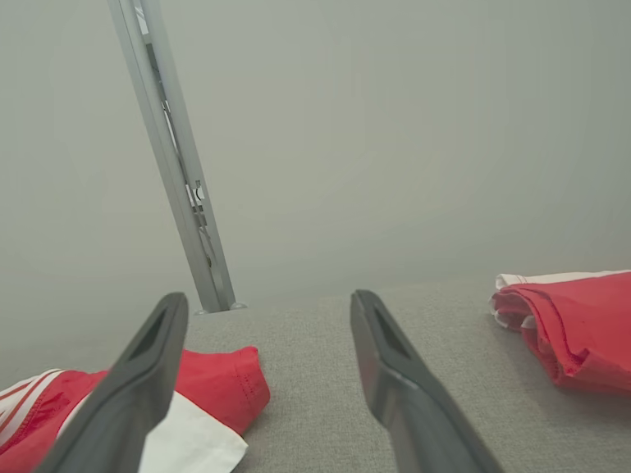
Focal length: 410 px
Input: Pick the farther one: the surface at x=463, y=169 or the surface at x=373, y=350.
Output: the surface at x=463, y=169
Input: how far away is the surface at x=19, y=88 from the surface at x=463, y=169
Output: 77.3 cm
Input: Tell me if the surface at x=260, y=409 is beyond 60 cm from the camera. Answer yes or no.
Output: no
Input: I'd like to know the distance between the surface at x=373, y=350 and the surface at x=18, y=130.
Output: 83.9 cm
